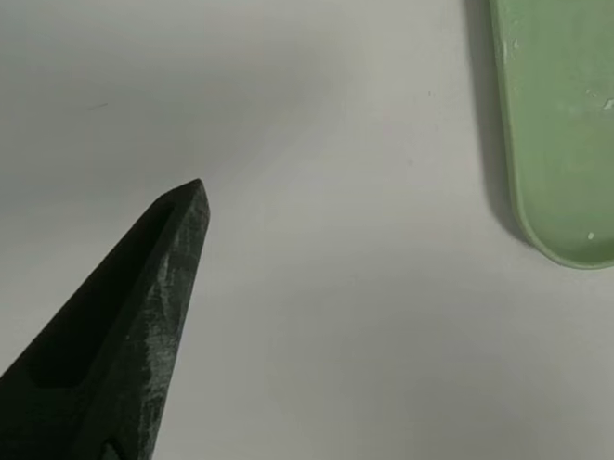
From the viewpoint of this shot, is the surface at x=437, y=300 under 30 centimetres away? (Y/N) Y.
From where this photo was taken, how far away is the surface at x=487, y=124? Approximately 22.5 centimetres.
Camera-to-surface at x=87, y=105 range? Approximately 22.0 centimetres.
Distance of the surface at x=238, y=419 from the lens? Approximately 25.0 centimetres.
